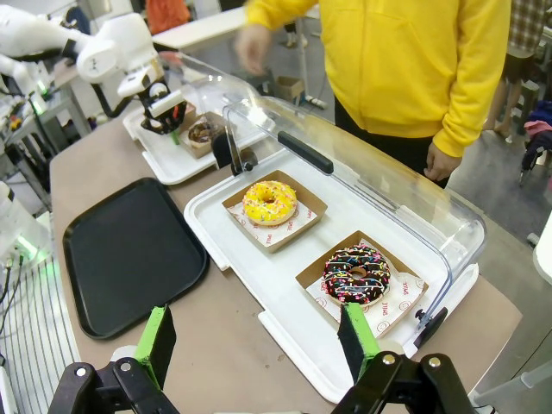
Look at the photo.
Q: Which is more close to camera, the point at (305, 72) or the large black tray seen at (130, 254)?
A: the large black tray seen at (130, 254)
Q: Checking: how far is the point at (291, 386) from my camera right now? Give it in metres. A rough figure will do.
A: 0.36 metres
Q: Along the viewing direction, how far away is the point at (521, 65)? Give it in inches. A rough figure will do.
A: 51 inches
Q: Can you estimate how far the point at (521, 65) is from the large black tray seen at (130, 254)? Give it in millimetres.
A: 2145 millimetres
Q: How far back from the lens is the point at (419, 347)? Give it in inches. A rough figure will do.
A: 13 inches
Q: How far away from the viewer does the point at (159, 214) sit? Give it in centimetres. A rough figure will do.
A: 61 centimetres
